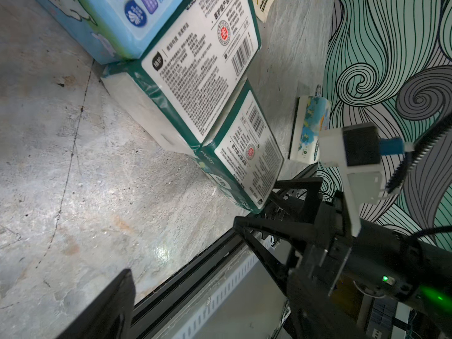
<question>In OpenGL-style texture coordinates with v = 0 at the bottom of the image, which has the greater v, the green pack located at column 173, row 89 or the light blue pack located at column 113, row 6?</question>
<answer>the light blue pack</answer>
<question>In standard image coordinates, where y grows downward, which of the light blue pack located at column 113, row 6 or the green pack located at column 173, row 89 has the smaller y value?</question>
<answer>the light blue pack</answer>
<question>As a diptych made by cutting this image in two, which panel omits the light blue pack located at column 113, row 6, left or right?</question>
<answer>right</answer>
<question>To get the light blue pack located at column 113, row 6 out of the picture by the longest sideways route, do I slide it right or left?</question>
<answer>right</answer>
